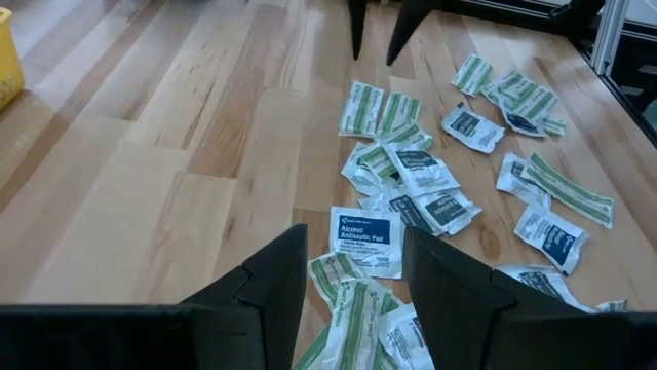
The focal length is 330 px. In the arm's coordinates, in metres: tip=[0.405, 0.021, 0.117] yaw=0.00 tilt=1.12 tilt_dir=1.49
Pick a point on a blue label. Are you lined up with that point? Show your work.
Blue label: at (361, 229)
Spot straight below the gripper: (318, 351)
Gap right in the image ≈ 0.028 m
Gap up in the image ≈ 0.082 m
Image right, in the arm's axes = (cos(yaw), sin(yaw)) = (cos(0.00), sin(0.00)) = (1.000, 0.000)
Image up, in the arm's axes = (-sin(yaw), cos(yaw)) = (0.000, 1.000)
Move = gap right * image right + gap up * image up = 0.028 * (1.000, 0.000) + 0.082 * (0.000, 1.000) = (0.028, 0.082) m
New position = tip + move = (0.405, 0.021) + (0.028, 0.082) = (0.433, 0.103) m
Length of the move = sqrt(0.028^2 + 0.082^2) = 0.087 m
Lined up (within 0.02 m)? 0.087 >= 0.02, so no
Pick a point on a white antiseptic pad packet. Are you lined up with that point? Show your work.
White antiseptic pad packet: at (544, 230)
Spot straight below the gripper: (318, 351)
Gap right in the image ≈ 0.183 m
Gap up in the image ≈ 0.100 m
Image right, in the arm's axes = (cos(yaw), sin(yaw)) = (cos(0.00), sin(0.00)) = (1.000, 0.000)
Image up, in the arm's axes = (-sin(yaw), cos(yaw)) = (0.000, 1.000)
Move = gap right * image right + gap up * image up = 0.183 * (1.000, 0.000) + 0.100 * (0.000, 1.000) = (0.183, 0.100) m
New position = tip + move = (0.405, 0.021) + (0.183, 0.100) = (0.588, 0.121) m
Length of the move = sqrt(0.183^2 + 0.100^2) = 0.209 m
Lined up (within 0.02 m)? 0.209 >= 0.02, so no
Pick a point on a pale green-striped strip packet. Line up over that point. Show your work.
Pale green-striped strip packet: at (593, 206)
Spot straight below the gripper: (318, 351)
Gap right in the image ≈ 0.248 m
Gap up in the image ≈ 0.135 m
Image right, in the arm's axes = (cos(yaw), sin(yaw)) = (cos(0.00), sin(0.00)) = (1.000, 0.000)
Image up, in the arm's axes = (-sin(yaw), cos(yaw)) = (0.000, 1.000)
Move = gap right * image right + gap up * image up = 0.248 * (1.000, 0.000) + 0.135 * (0.000, 1.000) = (0.248, 0.135) m
New position = tip + move = (0.405, 0.021) + (0.248, 0.135) = (0.653, 0.156) m
Length of the move = sqrt(0.248^2 + 0.135^2) = 0.282 m
Lined up before the move (within 0.02 m)? 0.282 >= 0.02, so no
